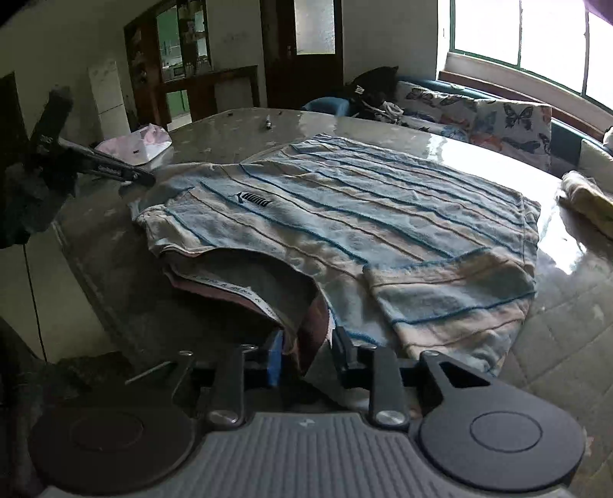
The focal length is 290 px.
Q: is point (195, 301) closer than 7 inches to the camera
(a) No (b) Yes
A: a
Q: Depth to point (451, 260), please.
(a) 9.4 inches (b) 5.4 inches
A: a
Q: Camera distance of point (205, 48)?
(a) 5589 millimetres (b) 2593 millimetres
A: b
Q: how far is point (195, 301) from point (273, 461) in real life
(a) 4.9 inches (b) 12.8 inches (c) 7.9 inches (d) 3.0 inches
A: c
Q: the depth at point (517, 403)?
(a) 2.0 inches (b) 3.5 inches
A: a
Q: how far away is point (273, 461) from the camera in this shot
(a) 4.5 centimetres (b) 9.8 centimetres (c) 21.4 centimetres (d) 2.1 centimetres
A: a
